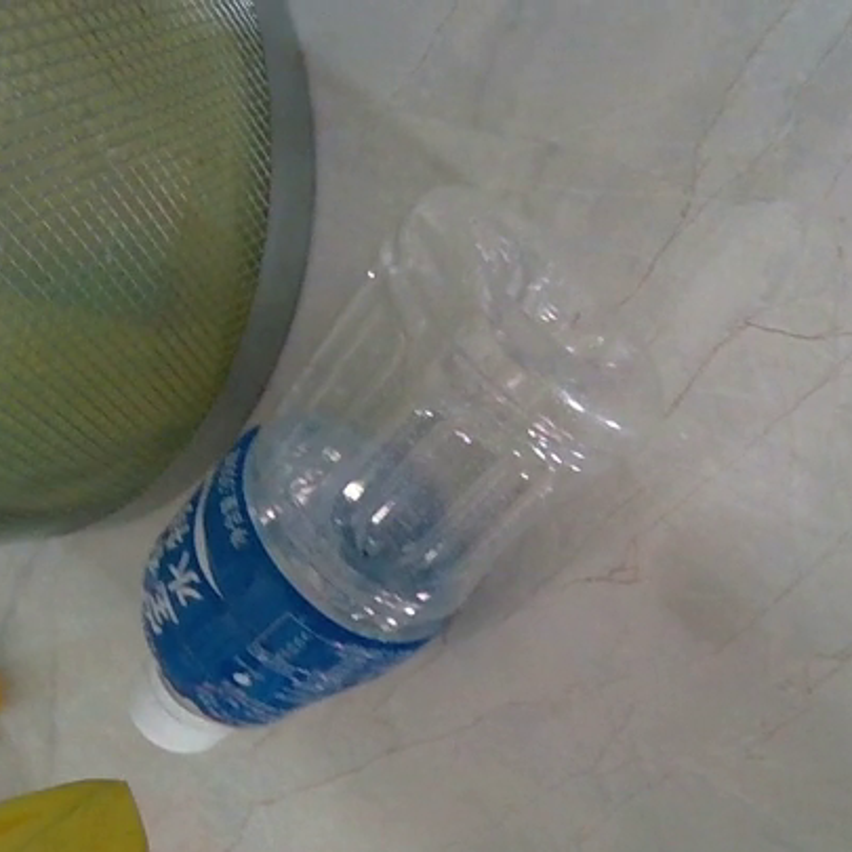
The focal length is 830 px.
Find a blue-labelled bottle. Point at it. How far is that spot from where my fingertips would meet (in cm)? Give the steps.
Where the fingertips would meet: at (552, 819), depth ≈ 9.3 cm
Blue-labelled bottle: at (468, 388), depth ≈ 18.8 cm
Ahead = object depth − fingertip depth = 18.8 − 9.3 = 9.5 cm
Right of the fingertips ≈ -1.8 cm
Down from the fingertips ≈ -6.2 cm
Total distance = √(ahead² + right² + down²) = √(9.5² + (-1.8)² + (-6.2)²) = 11.5 cm
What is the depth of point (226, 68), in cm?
19.9
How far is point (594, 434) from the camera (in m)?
0.198
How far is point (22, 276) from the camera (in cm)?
15.9
